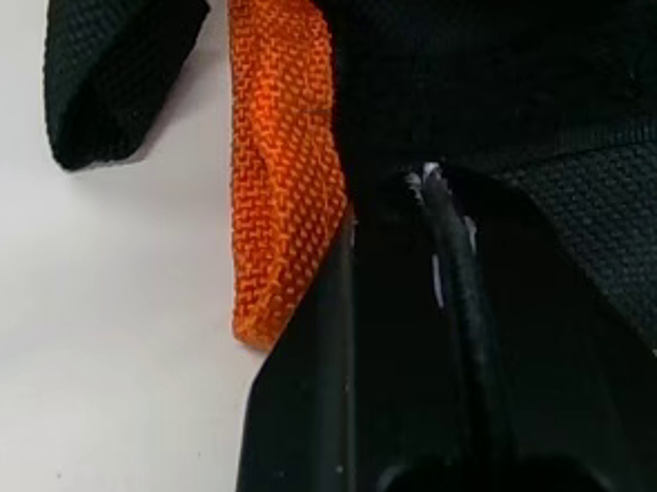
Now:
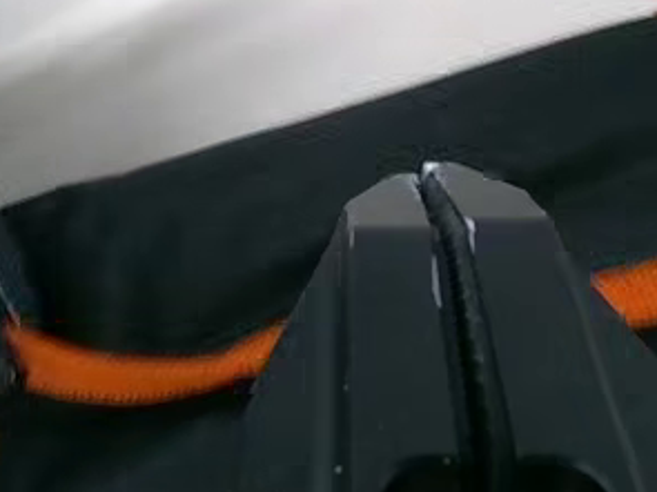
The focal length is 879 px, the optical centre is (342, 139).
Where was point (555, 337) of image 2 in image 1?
on the gripper
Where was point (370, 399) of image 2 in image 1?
on the gripper
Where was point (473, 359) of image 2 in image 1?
on the gripper
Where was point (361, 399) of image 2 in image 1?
on the gripper
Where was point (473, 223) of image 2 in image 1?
on the gripper
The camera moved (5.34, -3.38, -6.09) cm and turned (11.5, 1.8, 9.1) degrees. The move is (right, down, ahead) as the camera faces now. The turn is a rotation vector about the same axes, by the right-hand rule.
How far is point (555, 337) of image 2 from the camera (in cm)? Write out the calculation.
Match in image 1: it moves with the camera, so can't triangulate
Estimated depth ≈ 6.6 cm
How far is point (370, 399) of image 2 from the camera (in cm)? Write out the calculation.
Match in image 1: it moves with the camera, so can't triangulate
Estimated depth ≈ 6.2 cm
